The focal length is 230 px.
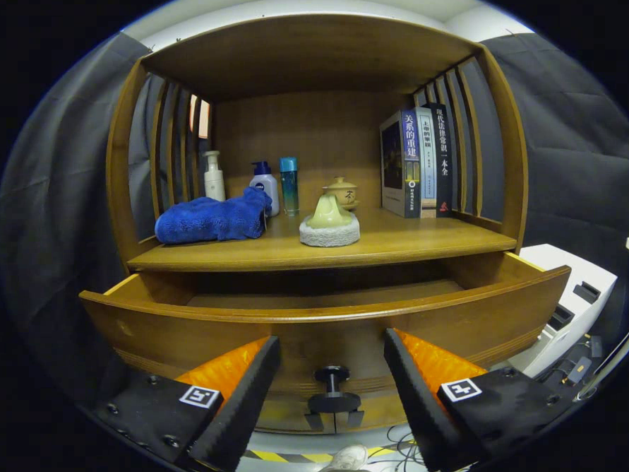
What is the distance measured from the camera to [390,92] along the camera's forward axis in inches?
18.12

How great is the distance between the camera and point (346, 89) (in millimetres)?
461

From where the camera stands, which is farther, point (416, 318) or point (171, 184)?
point (171, 184)

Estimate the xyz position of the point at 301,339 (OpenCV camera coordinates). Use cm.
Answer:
(-1.0, 7.9, 14.1)

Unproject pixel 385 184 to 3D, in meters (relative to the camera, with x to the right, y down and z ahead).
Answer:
(0.162, -0.139, 0.504)

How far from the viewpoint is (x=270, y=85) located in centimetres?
41.8

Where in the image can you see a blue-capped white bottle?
(265, 186)

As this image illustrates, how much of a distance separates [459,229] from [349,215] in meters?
0.173

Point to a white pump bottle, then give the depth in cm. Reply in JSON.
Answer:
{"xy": [214, 177], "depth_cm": 44.7}

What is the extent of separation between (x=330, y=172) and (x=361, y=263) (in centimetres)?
37.2

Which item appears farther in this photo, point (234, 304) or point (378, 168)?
point (378, 168)

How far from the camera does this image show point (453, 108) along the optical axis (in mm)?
307

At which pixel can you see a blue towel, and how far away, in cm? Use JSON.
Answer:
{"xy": [213, 220], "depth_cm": 28.2}

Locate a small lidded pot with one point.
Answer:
(342, 192)

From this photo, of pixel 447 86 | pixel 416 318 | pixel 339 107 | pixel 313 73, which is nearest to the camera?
pixel 416 318

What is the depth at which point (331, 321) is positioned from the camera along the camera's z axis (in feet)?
0.451

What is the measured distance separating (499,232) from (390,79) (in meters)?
0.432

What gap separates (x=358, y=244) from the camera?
258 millimetres

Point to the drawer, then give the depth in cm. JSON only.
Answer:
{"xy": [322, 328], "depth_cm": 13.8}

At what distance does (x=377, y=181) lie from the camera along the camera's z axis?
54.2cm

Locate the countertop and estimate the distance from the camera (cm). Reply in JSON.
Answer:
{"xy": [322, 254], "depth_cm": 23.3}

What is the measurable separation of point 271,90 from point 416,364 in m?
0.614

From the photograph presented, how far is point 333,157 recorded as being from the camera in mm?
523
